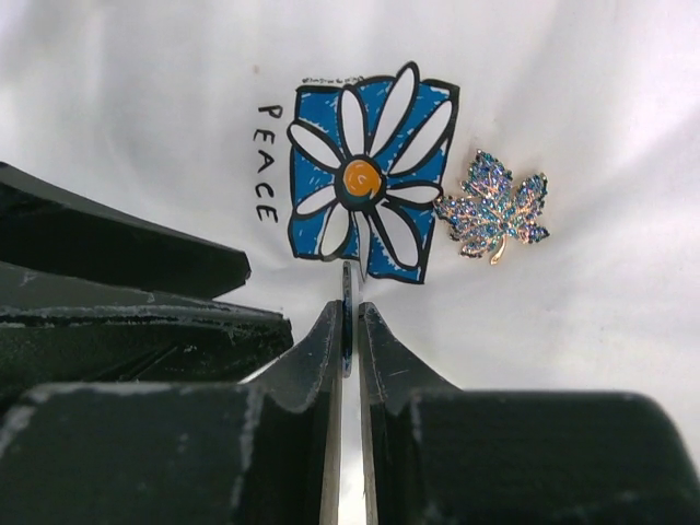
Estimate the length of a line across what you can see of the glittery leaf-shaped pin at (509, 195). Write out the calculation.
Real size ≈ 3.9 cm
Edges: (450, 232), (543, 174)
Apparent size = √((543 − 450)² + (232 − 174)²) = 110 px
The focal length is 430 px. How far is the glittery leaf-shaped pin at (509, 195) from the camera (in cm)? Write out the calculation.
Distance from the camera = focal length × real size ÷ apparent size = 430 × 3.9 ÷ 110 = 15.2 cm
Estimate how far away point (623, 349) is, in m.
0.15
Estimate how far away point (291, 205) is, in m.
0.18
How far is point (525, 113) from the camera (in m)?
0.15
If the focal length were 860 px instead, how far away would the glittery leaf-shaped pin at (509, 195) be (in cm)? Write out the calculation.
Distance from the camera = focal length × real size ÷ apparent size = 860 × 3.9 ÷ 110 = 30.5 cm
